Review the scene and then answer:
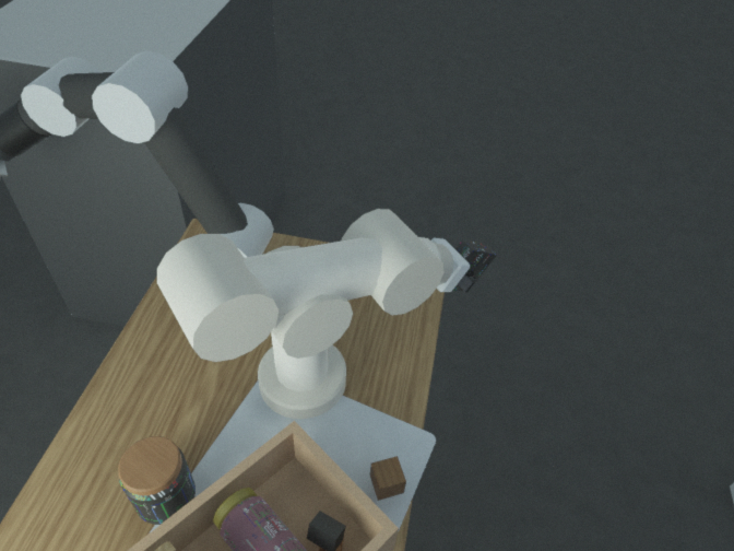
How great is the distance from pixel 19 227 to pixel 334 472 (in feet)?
5.962

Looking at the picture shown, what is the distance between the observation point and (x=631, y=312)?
6.363ft

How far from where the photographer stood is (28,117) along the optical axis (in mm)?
939

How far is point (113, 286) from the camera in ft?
5.471

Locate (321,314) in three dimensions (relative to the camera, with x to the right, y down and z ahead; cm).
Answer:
(-5.7, 4.9, 74.6)

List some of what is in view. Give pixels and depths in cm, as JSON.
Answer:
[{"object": "jar", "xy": [156, 478], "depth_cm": 71.7}, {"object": "block", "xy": [326, 531], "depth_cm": 71.9}]

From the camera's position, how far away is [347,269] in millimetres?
752

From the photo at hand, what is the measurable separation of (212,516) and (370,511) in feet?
0.685

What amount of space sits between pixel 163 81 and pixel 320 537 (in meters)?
0.626

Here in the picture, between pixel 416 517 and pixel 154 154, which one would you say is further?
pixel 416 517

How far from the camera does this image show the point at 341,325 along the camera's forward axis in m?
0.788

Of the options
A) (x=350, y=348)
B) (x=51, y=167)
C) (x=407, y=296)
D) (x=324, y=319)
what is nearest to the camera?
(x=324, y=319)

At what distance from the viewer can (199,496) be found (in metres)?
0.732

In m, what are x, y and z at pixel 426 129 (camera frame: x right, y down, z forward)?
(0.269, -0.656, 2.636)

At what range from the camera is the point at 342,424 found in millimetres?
890

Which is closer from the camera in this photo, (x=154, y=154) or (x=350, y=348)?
(x=154, y=154)

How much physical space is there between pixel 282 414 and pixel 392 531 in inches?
10.24

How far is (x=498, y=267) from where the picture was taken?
2056 mm
